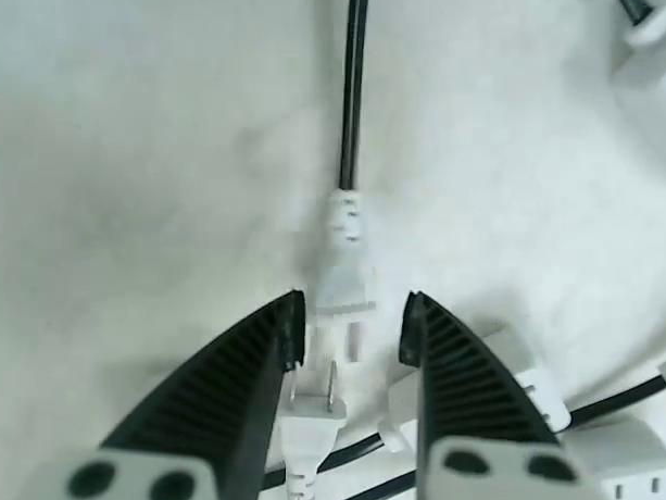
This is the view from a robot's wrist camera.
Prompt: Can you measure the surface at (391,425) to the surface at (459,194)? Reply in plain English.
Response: It's about 0.086 m.

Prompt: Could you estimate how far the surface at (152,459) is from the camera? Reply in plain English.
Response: Roughly 0.075 m.

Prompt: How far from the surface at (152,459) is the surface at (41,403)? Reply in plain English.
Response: Approximately 0.127 m.

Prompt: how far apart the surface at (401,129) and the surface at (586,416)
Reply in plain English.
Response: 0.120 m

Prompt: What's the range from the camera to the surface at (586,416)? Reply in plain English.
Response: It's about 0.175 m away.

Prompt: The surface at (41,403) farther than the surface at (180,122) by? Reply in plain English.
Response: Approximately 0.034 m.

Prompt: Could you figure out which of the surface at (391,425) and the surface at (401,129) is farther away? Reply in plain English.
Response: The farther one is the surface at (391,425).

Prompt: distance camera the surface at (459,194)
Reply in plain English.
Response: 0.151 m, roughly.

